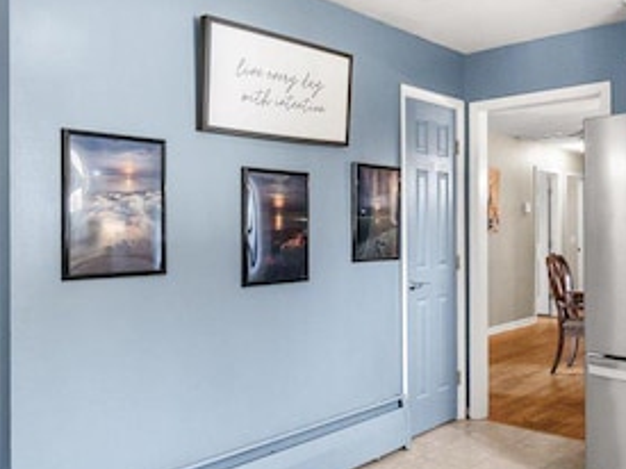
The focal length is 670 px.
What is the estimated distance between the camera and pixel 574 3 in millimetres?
3675

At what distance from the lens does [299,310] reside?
3344 millimetres

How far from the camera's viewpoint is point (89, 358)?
2.45 m

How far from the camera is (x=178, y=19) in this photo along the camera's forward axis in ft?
9.17

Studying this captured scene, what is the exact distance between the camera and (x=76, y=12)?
2443 mm

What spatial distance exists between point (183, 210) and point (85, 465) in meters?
1.07

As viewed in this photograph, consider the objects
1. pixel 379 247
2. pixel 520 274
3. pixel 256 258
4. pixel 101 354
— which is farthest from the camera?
pixel 520 274

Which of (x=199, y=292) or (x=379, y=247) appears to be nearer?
(x=199, y=292)

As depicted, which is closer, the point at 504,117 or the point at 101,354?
the point at 101,354

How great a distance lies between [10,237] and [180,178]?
2.49ft

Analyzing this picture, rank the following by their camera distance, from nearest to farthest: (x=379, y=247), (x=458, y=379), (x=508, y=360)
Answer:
(x=379, y=247) < (x=458, y=379) < (x=508, y=360)

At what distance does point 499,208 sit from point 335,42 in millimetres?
4926

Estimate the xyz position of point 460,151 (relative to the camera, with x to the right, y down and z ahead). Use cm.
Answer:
(99, -56, 462)

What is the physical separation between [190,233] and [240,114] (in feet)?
1.94

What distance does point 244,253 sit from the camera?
3.05 m

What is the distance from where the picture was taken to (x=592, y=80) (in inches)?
160

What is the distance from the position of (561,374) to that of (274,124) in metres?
3.98

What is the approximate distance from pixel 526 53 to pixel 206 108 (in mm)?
2445

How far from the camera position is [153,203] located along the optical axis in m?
2.65

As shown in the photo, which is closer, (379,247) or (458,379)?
(379,247)

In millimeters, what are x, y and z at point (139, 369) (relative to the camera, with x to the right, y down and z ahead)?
(-685, 535, 2610)

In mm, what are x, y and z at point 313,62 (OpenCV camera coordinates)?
(-6, -847, 3372)

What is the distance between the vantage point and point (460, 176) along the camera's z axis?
4.61 meters
